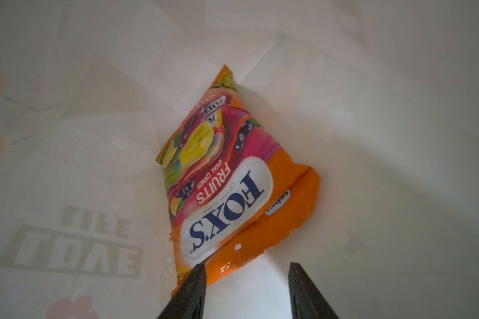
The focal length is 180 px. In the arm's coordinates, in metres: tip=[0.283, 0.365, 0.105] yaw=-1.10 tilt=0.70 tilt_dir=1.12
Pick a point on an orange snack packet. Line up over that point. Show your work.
Orange snack packet: pixel (242, 195)
Going straight down, the gripper lands at: (270, 248)
Error right in the image ≈ -0.026 m
Error up in the image ≈ 0.036 m
Image right, in the arm's axes = (cos(yaw), sin(yaw)) = (cos(-1.10), sin(-1.10)) = (0.454, -0.891)
Image up, in the arm's axes = (-sin(yaw), cos(yaw)) = (0.891, 0.454)
Move = error right × image right + error up × image up = -0.026 × (0.454, -0.891) + 0.036 × (0.891, 0.454) = (0.020, 0.040) m
Target = tip + move = (0.283, 0.365) + (0.020, 0.040) = (0.303, 0.405) m
Distance to move = √(0.020² + 0.040²) = 0.045 m
Lined up to begin with (within 0.02 m)? 0.045 ≥ 0.02, so no
